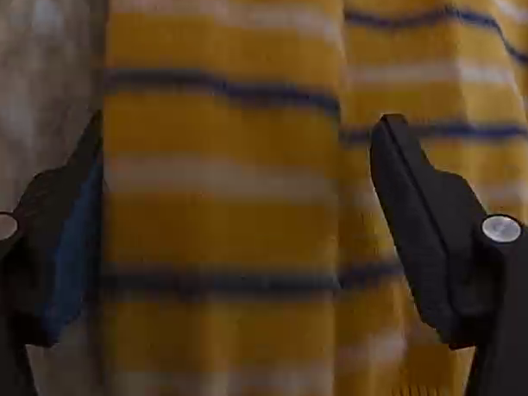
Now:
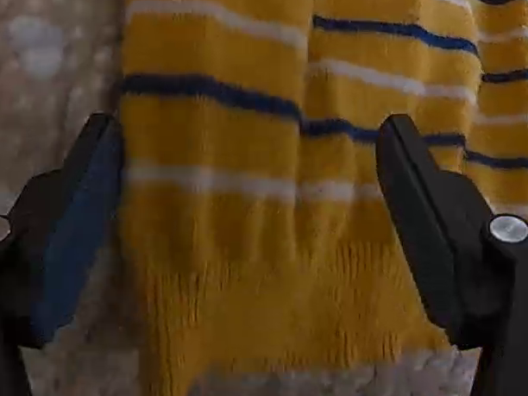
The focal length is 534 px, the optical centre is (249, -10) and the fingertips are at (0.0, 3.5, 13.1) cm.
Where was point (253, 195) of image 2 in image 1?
[281, 386]
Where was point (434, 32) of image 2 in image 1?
[482, 125]
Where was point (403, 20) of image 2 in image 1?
[446, 118]
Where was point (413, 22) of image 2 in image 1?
[458, 118]
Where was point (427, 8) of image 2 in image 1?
[471, 97]
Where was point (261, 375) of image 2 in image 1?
out of view
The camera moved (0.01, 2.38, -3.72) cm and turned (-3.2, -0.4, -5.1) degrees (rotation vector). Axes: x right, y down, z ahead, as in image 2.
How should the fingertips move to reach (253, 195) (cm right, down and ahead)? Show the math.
Same point in image 1: (281, 386)
Lens distortion: too large to triangulate
Estimated depth ≈ 12.4 cm
Right of the camera ≈ 0.1 cm
Down from the camera ≈ 5.0 cm
Offset = (right, down, depth) - fingertips = (0.1, 5.0, 12.4) - (0.0, 3.5, 13.1) = (0.1, 1.5, -0.7) cm
Between the fingers? maybe
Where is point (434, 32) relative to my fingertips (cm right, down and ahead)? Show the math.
Same point in image 1: (482, 125)
Lens distortion: too large to triangulate
Estimated depth ≈ 19.0 cm
Right of the camera ≈ 6.9 cm
Down from the camera ≈ 1.6 cm
Offset = (right, down, depth) - fingertips = (6.9, 1.6, 19.0) - (0.0, 3.5, 13.1) = (6.9, -1.9, 5.9) cm
Between the fingers? no
